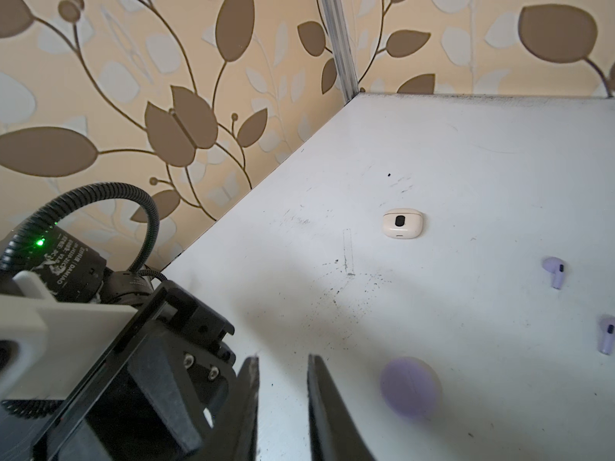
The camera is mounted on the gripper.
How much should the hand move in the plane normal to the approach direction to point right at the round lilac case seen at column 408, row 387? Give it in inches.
4.8 inches to the right and 6.1 inches down.

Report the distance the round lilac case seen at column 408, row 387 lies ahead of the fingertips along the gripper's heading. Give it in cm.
About 9.3 centimetres.

